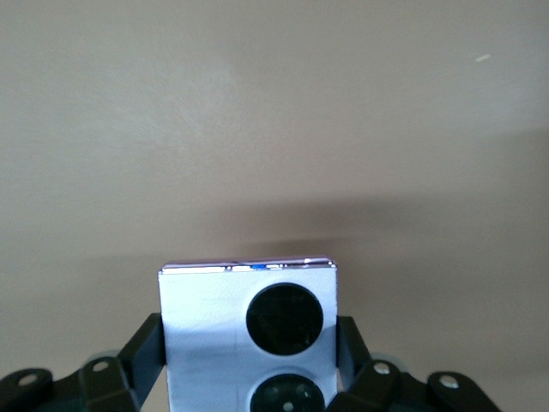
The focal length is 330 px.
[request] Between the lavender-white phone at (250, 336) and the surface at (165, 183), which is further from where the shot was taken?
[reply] the surface at (165, 183)
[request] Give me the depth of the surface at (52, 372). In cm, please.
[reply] 27.5 centimetres
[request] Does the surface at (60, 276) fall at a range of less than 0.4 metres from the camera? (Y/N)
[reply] Y
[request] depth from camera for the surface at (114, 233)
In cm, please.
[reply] 26.2 centimetres
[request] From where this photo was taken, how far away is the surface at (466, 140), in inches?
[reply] 10.4 inches
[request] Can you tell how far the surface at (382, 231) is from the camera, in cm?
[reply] 27.0 centimetres
